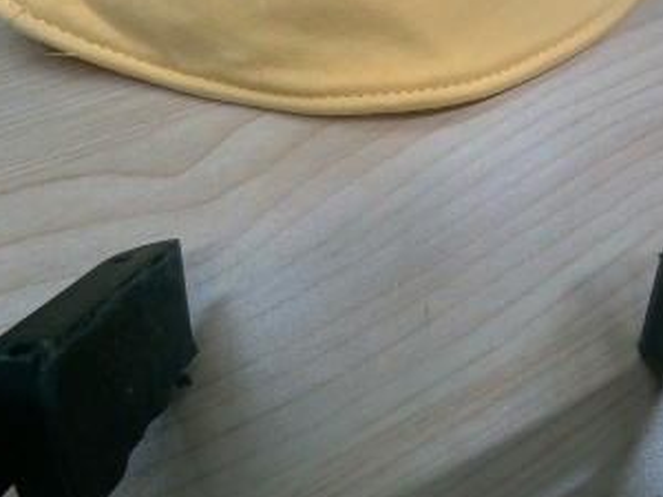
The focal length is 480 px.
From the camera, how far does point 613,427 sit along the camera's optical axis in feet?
0.284

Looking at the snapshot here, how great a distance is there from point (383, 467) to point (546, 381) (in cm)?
3.6

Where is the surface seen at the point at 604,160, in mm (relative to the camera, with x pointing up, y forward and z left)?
(22, 112, -67)

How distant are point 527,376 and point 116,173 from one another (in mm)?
104

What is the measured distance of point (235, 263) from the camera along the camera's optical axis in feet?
0.351

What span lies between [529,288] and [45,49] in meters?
0.142

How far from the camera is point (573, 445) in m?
0.086

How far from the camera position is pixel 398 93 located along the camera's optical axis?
0.115 meters

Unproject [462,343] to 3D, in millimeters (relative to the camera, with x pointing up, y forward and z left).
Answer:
(-19, 96, -27)

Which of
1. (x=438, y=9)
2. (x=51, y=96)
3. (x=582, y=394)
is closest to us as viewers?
(x=582, y=394)

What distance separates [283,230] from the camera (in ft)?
0.360

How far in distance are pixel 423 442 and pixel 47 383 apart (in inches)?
2.45

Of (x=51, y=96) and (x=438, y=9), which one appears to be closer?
(x=438, y=9)

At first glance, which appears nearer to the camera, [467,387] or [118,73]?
[467,387]

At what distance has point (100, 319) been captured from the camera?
65mm

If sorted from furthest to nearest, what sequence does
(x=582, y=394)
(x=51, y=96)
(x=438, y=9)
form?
1. (x=51, y=96)
2. (x=438, y=9)
3. (x=582, y=394)

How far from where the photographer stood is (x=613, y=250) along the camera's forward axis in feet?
0.333

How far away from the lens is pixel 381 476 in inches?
3.41

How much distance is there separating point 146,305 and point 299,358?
0.110 feet

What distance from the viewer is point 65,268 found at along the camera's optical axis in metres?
0.109

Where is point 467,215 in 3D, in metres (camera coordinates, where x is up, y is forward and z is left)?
(0.008, 0.108, -0.031)

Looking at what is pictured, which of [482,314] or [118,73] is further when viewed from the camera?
[118,73]

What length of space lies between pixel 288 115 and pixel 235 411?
0.072 m
